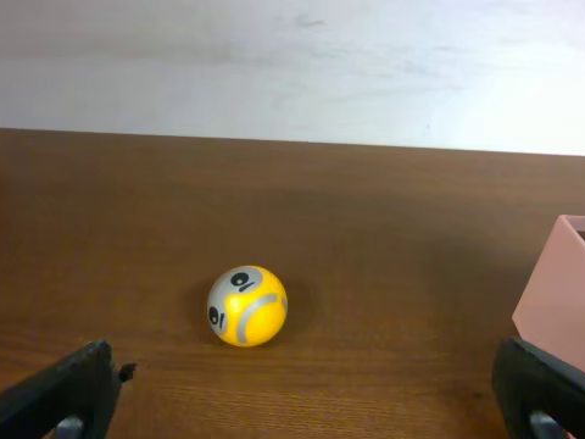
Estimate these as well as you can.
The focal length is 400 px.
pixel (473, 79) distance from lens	55 cm.
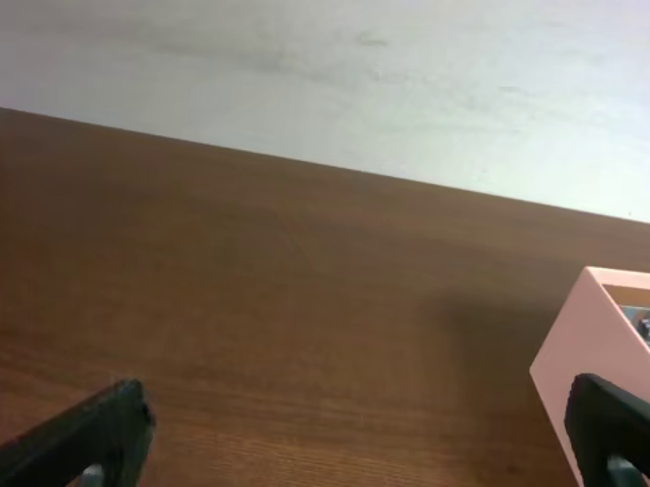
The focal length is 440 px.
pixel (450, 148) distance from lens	59 cm.
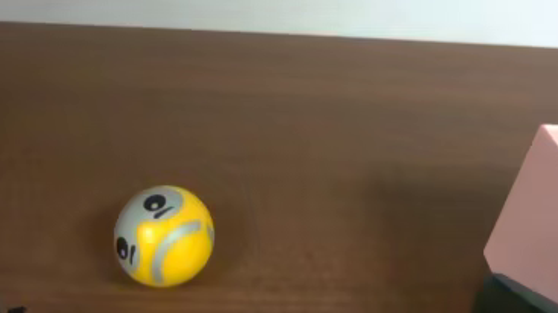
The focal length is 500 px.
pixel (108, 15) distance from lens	60 cm.
